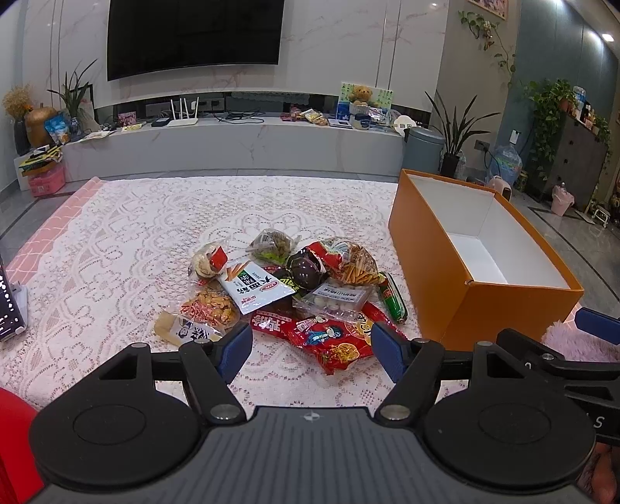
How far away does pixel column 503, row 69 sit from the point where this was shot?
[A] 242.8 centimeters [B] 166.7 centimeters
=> B
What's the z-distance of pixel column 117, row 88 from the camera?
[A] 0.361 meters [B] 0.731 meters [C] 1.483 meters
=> C
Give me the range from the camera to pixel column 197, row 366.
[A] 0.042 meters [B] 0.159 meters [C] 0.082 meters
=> C
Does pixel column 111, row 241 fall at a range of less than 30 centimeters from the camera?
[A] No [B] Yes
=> A
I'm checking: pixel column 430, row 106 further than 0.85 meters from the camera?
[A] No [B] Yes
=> B
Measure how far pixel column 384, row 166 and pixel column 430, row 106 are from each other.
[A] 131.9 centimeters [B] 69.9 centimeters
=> B
